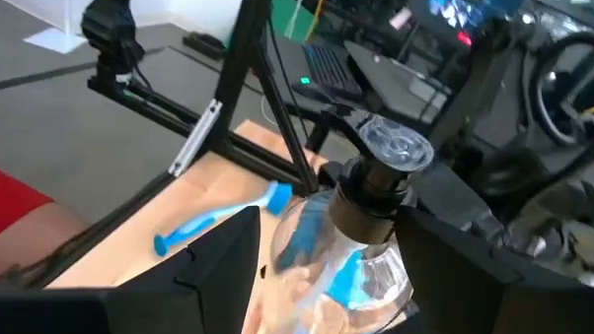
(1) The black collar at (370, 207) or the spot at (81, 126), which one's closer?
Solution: The black collar at (370, 207)
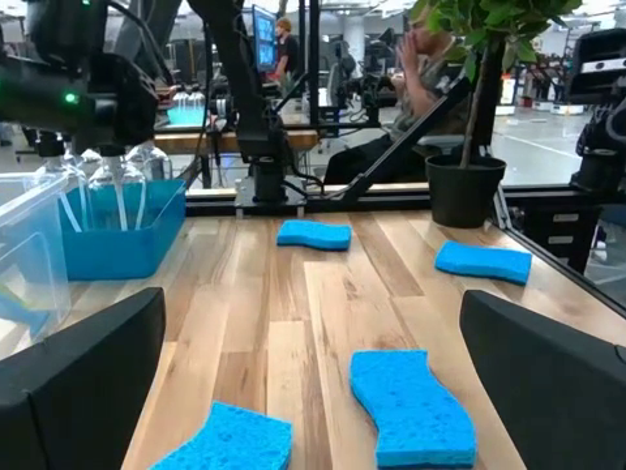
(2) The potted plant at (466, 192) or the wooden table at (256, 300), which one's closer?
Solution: The wooden table
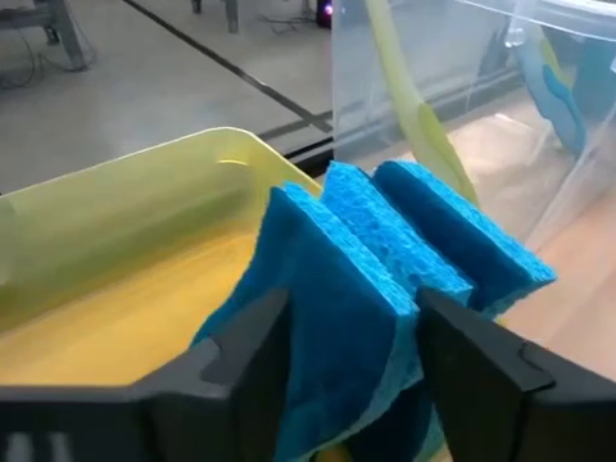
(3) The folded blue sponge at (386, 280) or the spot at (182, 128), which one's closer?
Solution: The folded blue sponge at (386, 280)
